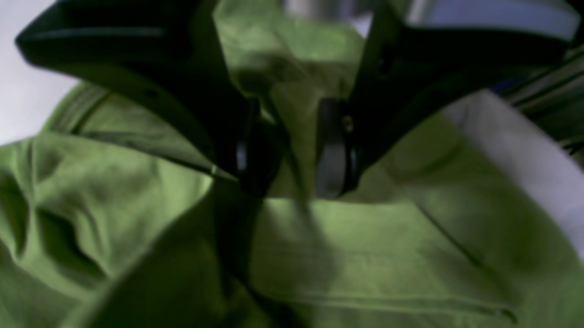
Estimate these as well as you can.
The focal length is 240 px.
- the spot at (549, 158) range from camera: 0.15 m
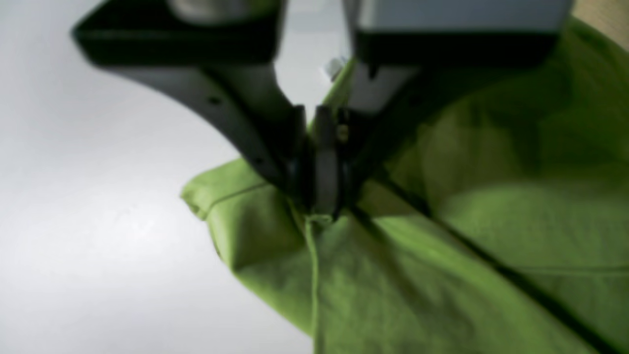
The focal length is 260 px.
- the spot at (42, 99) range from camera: 0.17 m
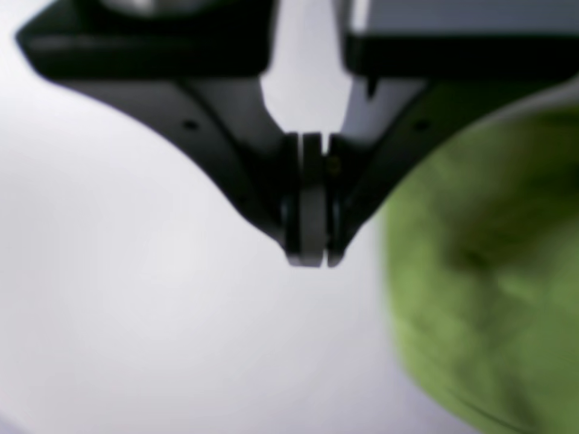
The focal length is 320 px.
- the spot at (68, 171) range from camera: 0.20 m
